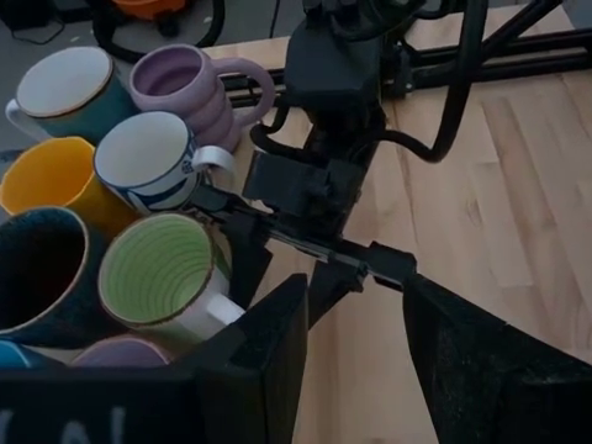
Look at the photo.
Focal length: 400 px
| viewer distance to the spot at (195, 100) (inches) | 15 |
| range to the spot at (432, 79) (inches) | 26 |
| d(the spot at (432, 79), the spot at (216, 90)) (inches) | 16 |
